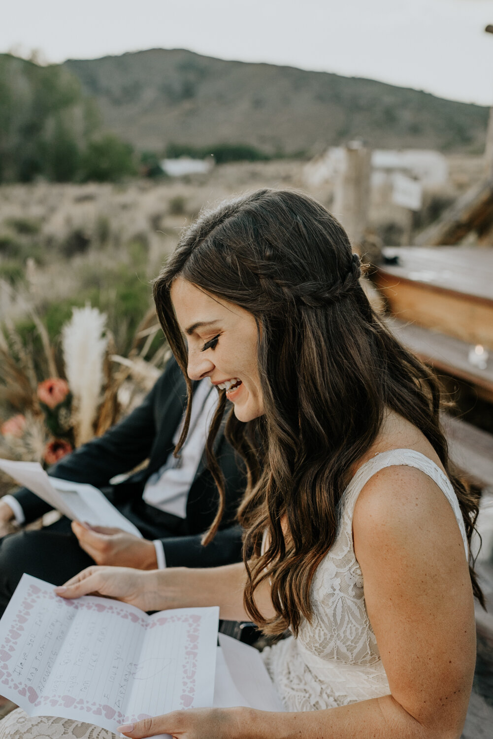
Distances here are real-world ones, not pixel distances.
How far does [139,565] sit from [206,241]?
38.9 inches

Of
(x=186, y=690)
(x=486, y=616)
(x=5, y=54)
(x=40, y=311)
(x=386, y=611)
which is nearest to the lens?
(x=386, y=611)

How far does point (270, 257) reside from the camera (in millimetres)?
982

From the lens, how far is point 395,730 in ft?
2.96

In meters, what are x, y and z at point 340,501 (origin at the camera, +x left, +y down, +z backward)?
(-0.17, 0.24, -1.01)

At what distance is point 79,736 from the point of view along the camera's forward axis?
1.01 metres

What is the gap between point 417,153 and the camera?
854 inches

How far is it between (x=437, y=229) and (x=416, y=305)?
165cm

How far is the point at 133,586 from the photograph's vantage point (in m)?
1.33

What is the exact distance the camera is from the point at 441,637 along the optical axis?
0.84m

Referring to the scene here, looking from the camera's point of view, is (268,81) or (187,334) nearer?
(187,334)

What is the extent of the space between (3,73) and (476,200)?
528 inches

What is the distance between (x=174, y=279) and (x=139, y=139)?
35632 millimetres

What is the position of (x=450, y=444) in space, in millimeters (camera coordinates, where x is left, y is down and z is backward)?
(-580, 212, -1562)

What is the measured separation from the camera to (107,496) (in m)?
2.06

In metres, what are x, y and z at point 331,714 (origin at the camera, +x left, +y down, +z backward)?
(-0.15, 0.62, -1.00)

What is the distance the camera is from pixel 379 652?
3.21 feet

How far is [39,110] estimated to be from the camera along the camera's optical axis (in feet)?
47.9

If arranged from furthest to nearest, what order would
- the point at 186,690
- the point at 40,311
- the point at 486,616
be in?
the point at 40,311, the point at 486,616, the point at 186,690

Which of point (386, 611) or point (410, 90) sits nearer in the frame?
point (386, 611)

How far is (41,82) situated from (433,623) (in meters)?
17.0

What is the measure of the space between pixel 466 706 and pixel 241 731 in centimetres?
39

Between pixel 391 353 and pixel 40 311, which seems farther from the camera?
pixel 40 311
